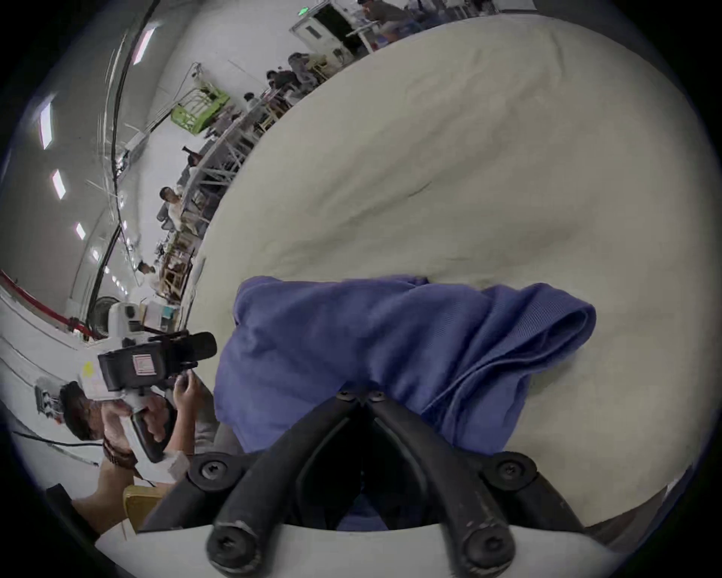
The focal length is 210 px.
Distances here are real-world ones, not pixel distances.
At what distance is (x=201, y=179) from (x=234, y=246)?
1249 millimetres

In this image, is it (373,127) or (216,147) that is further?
(216,147)

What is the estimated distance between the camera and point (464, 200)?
12.8cm

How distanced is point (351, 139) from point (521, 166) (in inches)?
9.41

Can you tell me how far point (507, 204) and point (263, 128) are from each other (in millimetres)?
5644

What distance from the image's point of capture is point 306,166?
0.321 metres

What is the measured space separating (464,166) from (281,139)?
71.2 cm

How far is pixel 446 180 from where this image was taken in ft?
0.465

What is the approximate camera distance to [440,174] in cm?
14.7

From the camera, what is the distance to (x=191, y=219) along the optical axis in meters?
2.024

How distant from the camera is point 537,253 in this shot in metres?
0.090

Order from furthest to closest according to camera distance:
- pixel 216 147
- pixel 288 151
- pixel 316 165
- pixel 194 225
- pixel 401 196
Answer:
pixel 194 225, pixel 216 147, pixel 288 151, pixel 316 165, pixel 401 196

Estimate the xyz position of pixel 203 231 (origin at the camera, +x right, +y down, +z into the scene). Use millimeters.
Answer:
(-1987, -725, 2159)

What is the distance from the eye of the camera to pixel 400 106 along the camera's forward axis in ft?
0.736

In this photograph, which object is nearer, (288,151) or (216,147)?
(288,151)

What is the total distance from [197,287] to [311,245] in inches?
25.19

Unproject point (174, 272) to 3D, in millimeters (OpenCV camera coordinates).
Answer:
(-3506, -319, 3006)

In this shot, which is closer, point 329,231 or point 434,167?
point 434,167

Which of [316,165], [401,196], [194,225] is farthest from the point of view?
[194,225]

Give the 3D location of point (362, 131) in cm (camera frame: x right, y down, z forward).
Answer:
(0.3, -22.7, 25.3)

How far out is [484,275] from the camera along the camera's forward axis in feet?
0.347

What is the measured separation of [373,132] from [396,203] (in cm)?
15.5

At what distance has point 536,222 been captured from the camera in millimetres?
93
